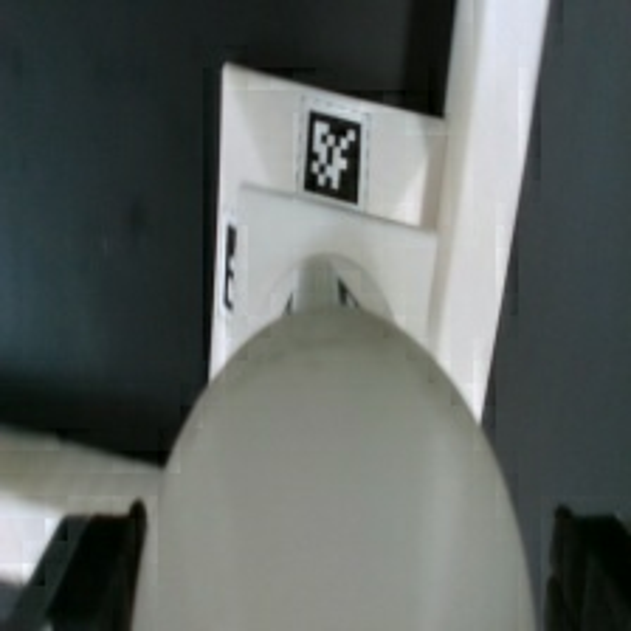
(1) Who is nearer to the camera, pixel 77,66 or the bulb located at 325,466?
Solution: The bulb located at 325,466 is closest.
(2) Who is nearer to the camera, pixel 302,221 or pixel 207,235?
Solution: Pixel 302,221 is closest.
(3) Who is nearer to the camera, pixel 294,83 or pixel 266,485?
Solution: Pixel 266,485 is closest.
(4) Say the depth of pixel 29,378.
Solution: I'd estimate 19.2cm.
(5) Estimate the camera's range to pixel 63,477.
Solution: 18.8cm.
